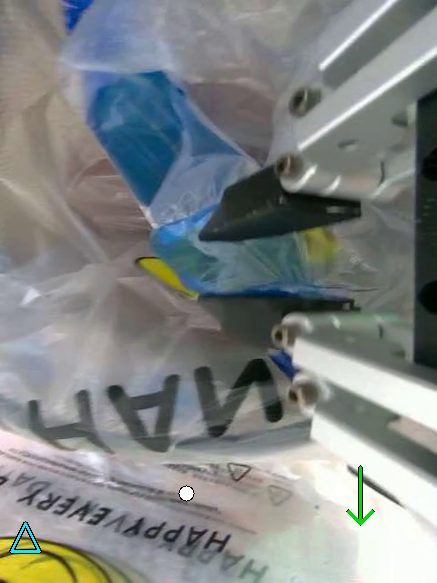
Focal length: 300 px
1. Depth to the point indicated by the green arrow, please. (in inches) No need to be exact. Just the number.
11
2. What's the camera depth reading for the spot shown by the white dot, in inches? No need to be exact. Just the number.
11
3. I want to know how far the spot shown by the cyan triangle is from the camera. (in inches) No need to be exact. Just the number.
10
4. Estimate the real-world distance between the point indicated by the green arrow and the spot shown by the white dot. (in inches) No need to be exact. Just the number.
5
